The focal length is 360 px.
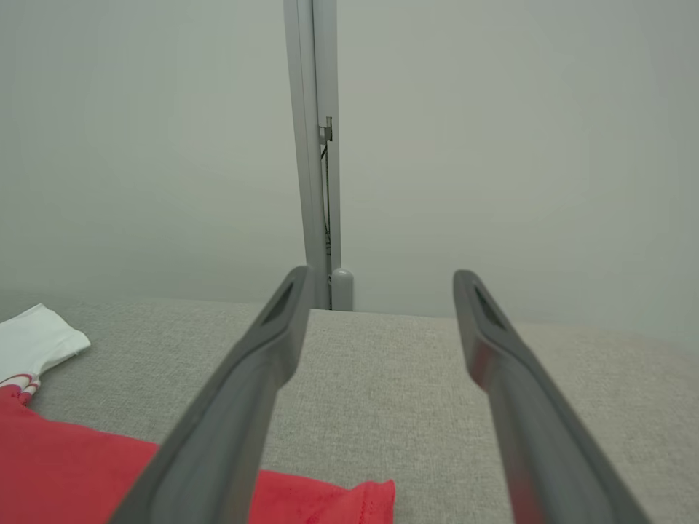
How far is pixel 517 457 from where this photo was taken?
0.204 ft

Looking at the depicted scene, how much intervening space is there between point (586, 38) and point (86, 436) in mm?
618

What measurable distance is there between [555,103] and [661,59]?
13.4cm

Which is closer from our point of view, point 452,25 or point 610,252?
point 452,25

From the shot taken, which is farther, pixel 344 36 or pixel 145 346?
pixel 344 36

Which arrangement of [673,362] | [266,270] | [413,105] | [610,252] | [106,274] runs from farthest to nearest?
[106,274], [266,270], [610,252], [413,105], [673,362]

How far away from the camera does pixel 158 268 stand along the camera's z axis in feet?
2.372

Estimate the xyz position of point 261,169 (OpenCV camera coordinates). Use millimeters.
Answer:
(-139, -147, 581)

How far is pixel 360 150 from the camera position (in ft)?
1.758

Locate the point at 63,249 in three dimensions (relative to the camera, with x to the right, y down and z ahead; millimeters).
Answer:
(-558, -24, 741)

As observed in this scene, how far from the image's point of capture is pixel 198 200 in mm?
629

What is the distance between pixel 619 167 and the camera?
18.43 inches

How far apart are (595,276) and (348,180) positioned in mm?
441

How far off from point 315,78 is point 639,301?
641mm

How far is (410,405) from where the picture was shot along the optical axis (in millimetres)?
258

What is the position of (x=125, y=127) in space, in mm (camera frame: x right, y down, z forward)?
(-349, -211, 585)

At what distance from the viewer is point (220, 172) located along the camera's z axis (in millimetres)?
595

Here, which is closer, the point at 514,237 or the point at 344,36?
the point at 344,36

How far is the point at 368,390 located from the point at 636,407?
20.6 cm

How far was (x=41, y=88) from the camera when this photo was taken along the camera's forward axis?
57.7 centimetres

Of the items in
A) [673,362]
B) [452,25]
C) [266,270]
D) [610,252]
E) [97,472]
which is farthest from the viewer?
[266,270]

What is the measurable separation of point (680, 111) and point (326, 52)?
480mm

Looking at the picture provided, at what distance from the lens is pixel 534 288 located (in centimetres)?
59.3
